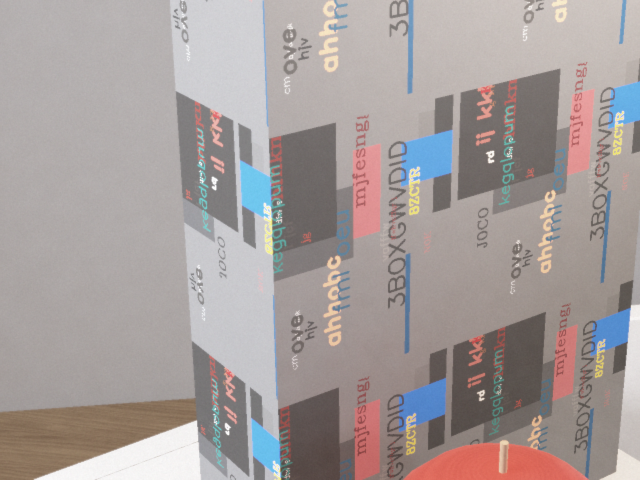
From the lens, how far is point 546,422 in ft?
1.625

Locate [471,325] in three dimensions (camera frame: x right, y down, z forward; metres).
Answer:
(0.052, 0.029, 0.454)

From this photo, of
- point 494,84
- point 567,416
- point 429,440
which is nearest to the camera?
point 494,84

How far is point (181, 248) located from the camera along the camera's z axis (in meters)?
3.104

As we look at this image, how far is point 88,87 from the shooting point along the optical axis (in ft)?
9.585

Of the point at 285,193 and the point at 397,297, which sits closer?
the point at 285,193

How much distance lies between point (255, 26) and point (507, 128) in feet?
0.340

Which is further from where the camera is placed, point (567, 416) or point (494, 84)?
point (567, 416)

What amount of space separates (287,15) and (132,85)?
2609 mm

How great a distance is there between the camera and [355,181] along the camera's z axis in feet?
1.321

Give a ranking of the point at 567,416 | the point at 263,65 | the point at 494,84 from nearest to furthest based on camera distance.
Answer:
1. the point at 263,65
2. the point at 494,84
3. the point at 567,416

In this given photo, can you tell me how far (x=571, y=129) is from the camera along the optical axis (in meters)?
0.449

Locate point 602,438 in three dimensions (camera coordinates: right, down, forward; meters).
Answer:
(0.111, 0.078, 0.519)

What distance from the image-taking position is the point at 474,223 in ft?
1.437

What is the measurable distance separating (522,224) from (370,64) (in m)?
0.094

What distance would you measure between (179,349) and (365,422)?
2803mm

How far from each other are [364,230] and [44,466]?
2.726 metres

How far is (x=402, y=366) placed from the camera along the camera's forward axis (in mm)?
441

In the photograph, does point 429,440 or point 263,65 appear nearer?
point 263,65

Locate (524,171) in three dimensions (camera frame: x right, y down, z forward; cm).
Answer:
(6.9, -2.3, 44.3)

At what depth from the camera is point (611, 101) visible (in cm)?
45.6

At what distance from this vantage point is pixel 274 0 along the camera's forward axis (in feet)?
1.195

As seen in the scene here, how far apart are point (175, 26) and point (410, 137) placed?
81 mm
